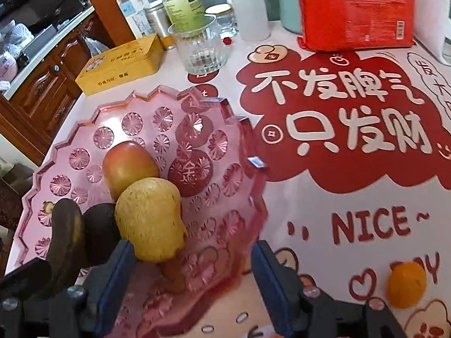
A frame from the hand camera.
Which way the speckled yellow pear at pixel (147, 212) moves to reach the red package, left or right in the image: right.
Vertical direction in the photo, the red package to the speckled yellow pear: down.
